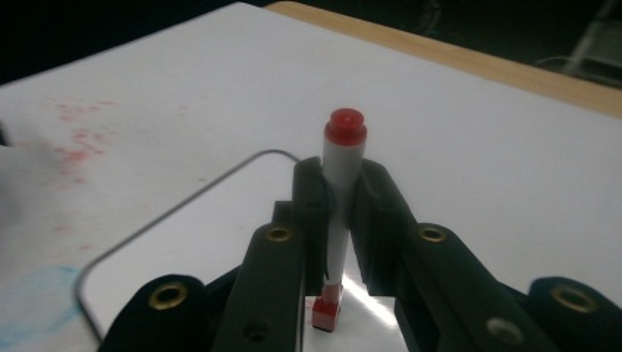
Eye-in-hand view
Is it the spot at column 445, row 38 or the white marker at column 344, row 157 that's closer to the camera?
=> white marker at column 344, row 157
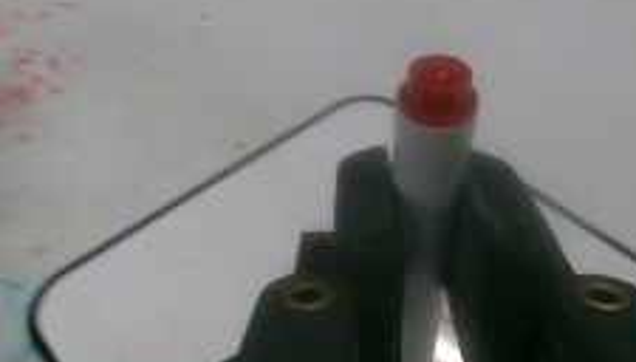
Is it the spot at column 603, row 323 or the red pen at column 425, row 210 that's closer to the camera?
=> spot at column 603, row 323
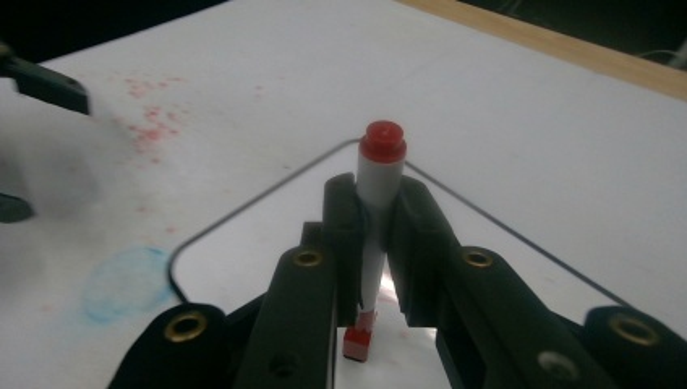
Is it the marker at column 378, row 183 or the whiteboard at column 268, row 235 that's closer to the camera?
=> marker
